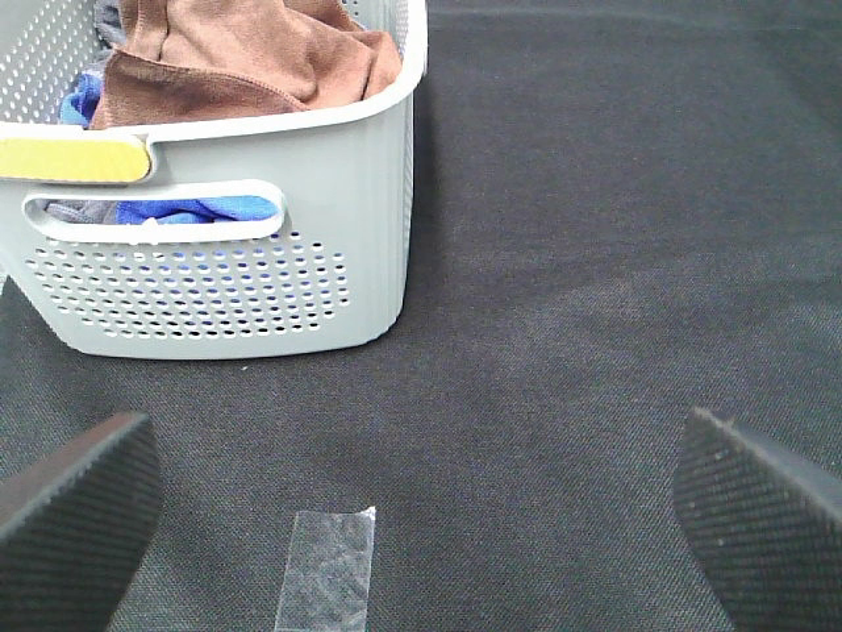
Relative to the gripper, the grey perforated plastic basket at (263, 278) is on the left.
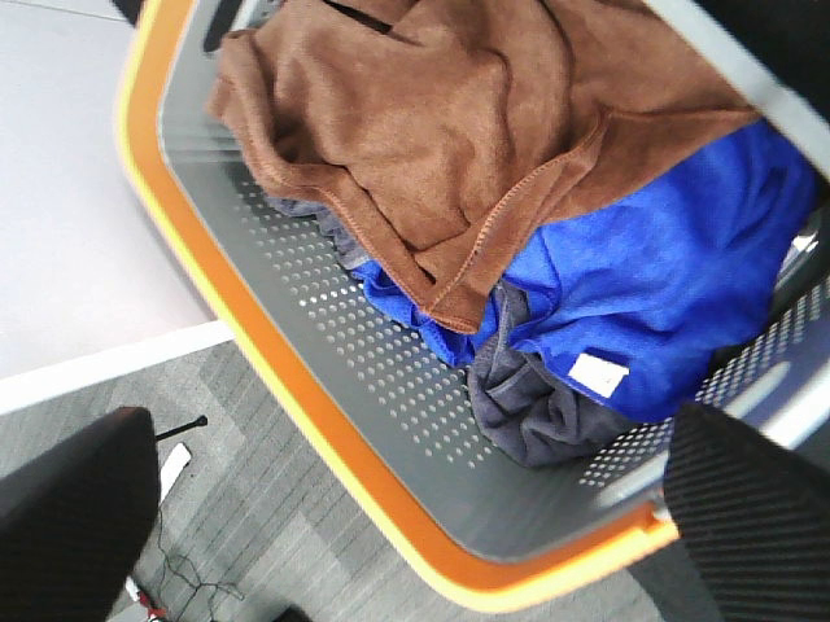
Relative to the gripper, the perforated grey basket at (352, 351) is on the left.
